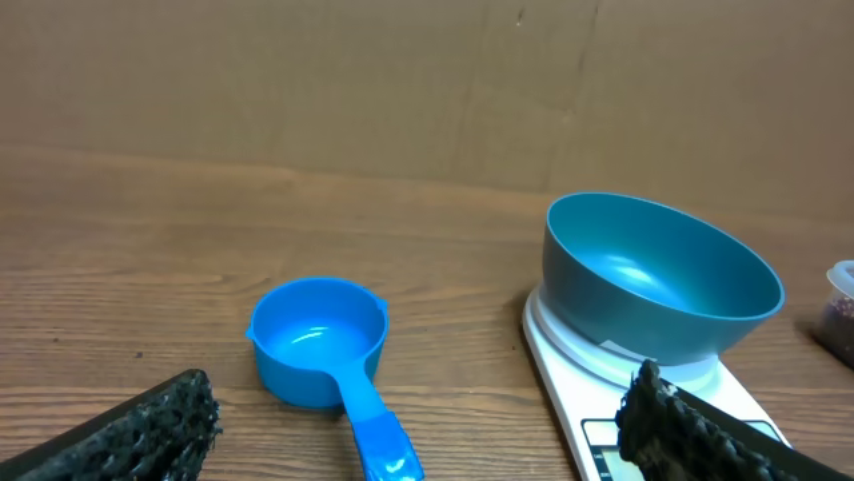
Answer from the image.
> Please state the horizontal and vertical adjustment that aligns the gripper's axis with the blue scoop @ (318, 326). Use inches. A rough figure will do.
The gripper should go 3 inches left and 5 inches down.
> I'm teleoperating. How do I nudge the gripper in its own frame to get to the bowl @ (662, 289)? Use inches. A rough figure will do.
In the tool frame, the offset from the fingertips to the bowl @ (662, 289) is 8 inches right, 5 inches down and 10 inches forward.
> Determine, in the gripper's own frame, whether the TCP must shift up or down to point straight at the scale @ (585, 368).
To aim directly at the scale @ (585, 368), the end effector must shift, in its own frame, down.
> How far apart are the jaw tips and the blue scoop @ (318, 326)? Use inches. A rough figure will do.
10 inches, roughly.
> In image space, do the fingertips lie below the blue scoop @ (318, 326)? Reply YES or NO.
YES.
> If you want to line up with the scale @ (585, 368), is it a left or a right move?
Going by the photo, right.
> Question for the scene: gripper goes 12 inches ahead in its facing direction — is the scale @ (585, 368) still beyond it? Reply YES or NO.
NO
